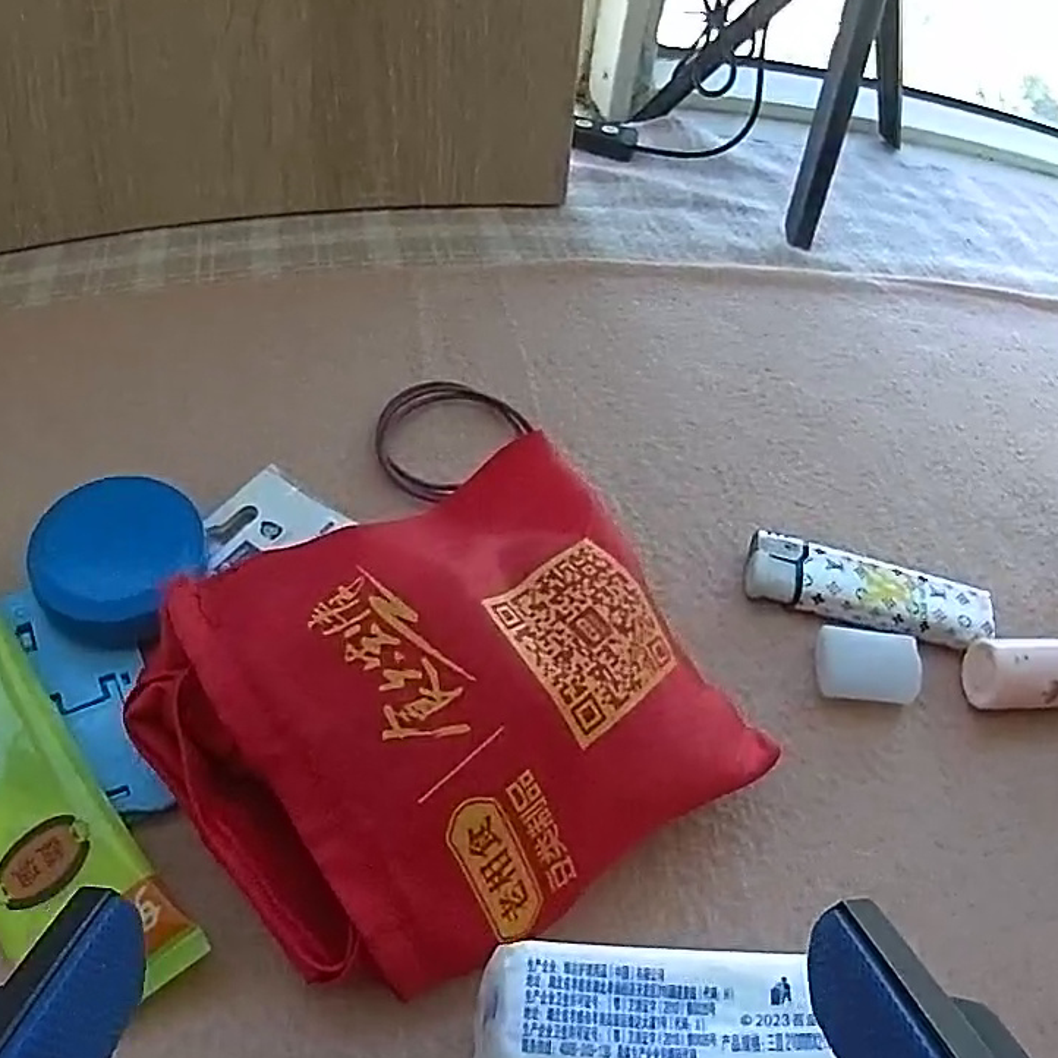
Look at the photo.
Prompt: After a horizontal flip of the image, would the round blue lid sit on the right side of the red pouch?
Response: Yes.

Prompt: If this image had been mistakenly mirrored left-to-right, on which side of the round blue lid would the red pouch appear, left or right?
Response: Left.

